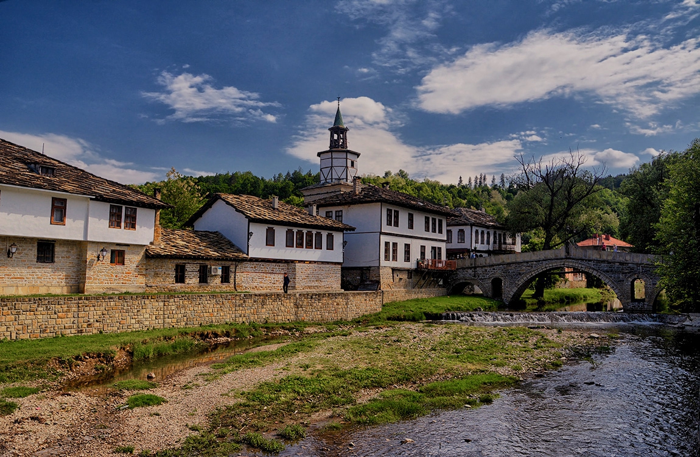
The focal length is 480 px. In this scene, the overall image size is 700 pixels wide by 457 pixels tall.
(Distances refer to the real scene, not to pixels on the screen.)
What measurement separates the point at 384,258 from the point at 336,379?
21.4 metres

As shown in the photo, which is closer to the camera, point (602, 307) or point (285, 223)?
point (285, 223)

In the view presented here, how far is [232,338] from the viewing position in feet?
77.0

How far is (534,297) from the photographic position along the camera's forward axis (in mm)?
46219

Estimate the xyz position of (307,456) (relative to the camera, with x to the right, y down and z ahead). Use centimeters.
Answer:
(-90, 476, 1007)

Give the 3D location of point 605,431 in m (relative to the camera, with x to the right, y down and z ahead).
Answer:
(6.34, 5.01, 11.93)

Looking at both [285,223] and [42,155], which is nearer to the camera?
[42,155]

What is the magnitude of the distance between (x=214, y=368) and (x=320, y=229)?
17667 mm

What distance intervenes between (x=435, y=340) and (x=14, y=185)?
65.5 ft

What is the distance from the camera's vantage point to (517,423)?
1230 cm

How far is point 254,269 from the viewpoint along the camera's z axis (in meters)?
30.2

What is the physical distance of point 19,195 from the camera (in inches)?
835

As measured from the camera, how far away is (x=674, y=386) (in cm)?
1580

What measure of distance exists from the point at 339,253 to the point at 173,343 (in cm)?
1653

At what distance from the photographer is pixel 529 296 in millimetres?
46594

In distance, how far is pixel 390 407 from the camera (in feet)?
43.0

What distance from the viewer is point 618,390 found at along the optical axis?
608 inches

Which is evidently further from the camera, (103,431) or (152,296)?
(152,296)

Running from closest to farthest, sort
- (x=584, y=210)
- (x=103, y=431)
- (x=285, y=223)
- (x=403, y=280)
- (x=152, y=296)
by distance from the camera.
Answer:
(x=103, y=431) < (x=152, y=296) < (x=285, y=223) < (x=403, y=280) < (x=584, y=210)

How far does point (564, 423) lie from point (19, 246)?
2258 cm

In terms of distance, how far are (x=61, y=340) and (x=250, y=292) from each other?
12.5 m

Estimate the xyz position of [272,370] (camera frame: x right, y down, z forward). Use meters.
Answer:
(-2.67, 4.88, 16.56)

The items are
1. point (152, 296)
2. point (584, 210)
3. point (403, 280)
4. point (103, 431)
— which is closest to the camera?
point (103, 431)
